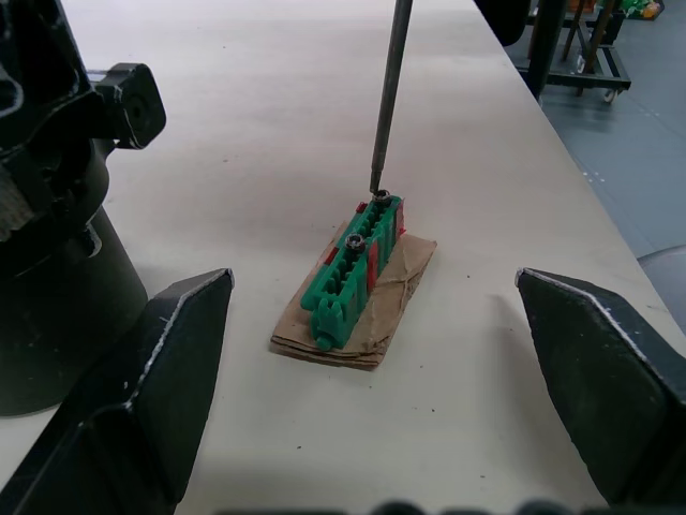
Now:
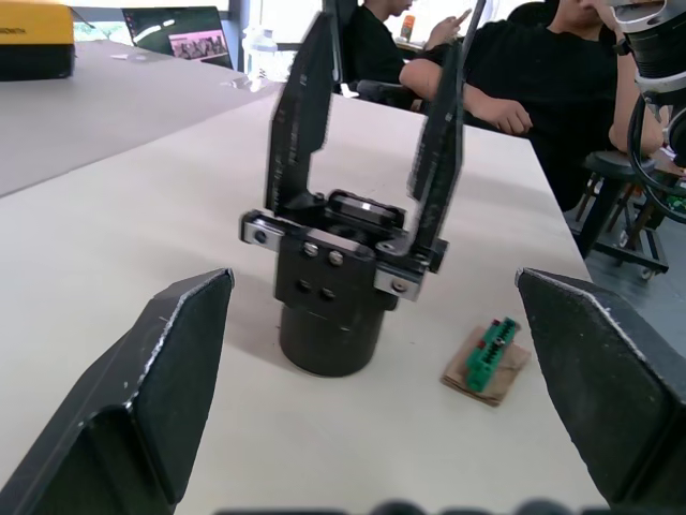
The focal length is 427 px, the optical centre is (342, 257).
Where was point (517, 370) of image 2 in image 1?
[410, 284]
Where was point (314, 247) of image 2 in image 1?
out of view
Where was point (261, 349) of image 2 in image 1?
out of view
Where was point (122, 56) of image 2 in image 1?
out of view
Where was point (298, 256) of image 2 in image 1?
out of view
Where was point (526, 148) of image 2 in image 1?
out of view
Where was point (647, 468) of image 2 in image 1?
on the gripper
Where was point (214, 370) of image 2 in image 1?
on the gripper
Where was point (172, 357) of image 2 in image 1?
on the gripper
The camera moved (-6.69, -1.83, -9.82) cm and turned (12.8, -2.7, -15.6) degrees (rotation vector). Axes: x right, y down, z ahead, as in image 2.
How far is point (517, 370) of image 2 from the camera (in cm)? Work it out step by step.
In image 1: (410, 284)
Lens distortion: small
Corrected for the turn = (410, 284) rotated by (-12.8, 2.7, 15.6) degrees = (410, 404)
Disparity in x = 410 - 517 = -107 px
Pixels from centre = 410 - 342 = 68 px
Depth = (focal length * move right - pixels from centre * move ahead) / disparity = (427 * (-6.69) - 68 * (-9.82)) / (-107) = (-2856.63 - (-667.76)) / (-107) = -2188.87 / (-107) = 20.5 cm
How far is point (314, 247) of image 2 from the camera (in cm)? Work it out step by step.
In image 1: out of view, so can't triangulate
Estimated depth ≈ 15.1 cm
